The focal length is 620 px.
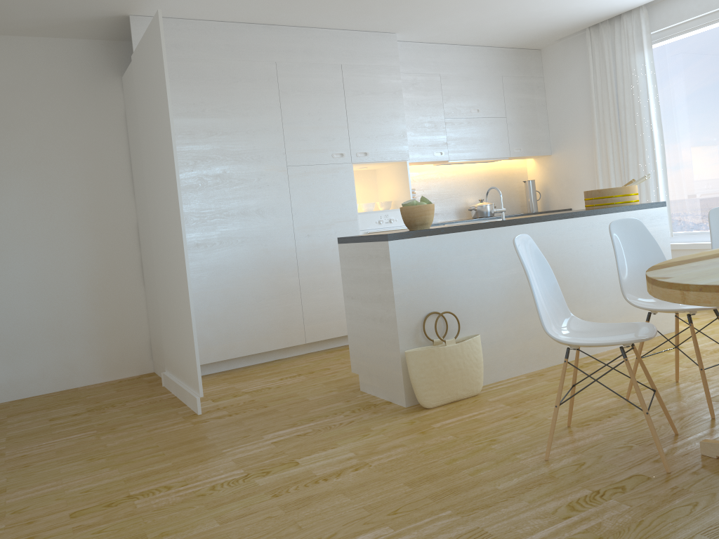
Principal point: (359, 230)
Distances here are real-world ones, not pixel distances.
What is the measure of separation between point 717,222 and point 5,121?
4864 mm

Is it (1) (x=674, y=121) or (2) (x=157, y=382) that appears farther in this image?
(1) (x=674, y=121)

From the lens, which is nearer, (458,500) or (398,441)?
(458,500)

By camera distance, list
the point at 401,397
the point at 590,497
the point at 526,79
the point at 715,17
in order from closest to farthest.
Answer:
1. the point at 590,497
2. the point at 401,397
3. the point at 715,17
4. the point at 526,79

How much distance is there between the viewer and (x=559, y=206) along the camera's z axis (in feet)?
22.2

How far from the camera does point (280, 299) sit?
16.3 ft

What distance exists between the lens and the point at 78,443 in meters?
3.35

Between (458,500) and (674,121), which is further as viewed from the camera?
(674,121)

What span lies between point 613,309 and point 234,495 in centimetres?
287

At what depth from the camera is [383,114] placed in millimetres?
5514

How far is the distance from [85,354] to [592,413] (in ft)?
12.2

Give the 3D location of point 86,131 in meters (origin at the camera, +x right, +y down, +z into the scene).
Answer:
(-2.15, -0.78, 4.89)

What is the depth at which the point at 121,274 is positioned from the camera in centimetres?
496

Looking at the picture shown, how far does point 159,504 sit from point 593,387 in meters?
2.28

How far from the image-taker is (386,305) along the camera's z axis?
3.45 m

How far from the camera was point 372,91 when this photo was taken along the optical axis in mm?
5469

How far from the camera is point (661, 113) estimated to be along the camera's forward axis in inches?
225

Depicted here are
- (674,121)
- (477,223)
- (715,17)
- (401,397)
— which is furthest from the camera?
(674,121)

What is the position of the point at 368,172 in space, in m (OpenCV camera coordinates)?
(0.09, -0.56, 6.09)

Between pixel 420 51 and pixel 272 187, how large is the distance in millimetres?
2142

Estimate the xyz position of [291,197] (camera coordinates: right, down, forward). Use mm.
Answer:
(-556, -266, 5048)

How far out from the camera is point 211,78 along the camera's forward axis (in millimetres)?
4770

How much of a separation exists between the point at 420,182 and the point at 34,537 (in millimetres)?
4784
